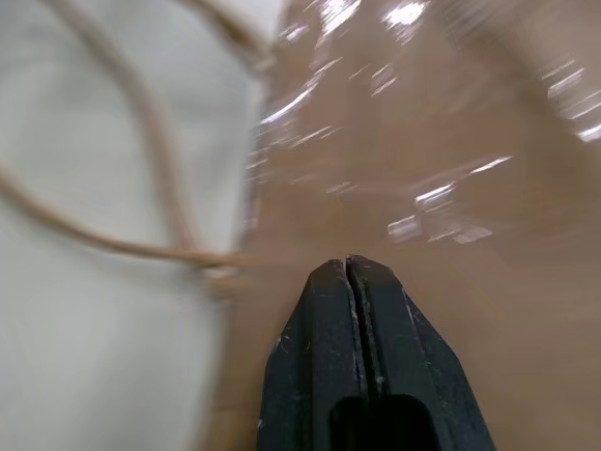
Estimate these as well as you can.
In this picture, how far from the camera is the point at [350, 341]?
7 centimetres.
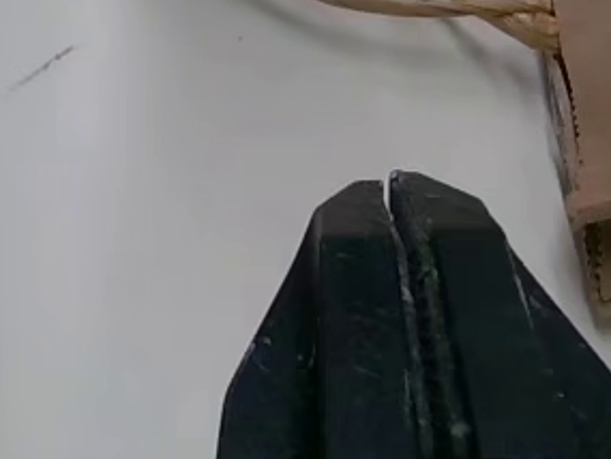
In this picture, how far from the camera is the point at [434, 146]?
19 centimetres.
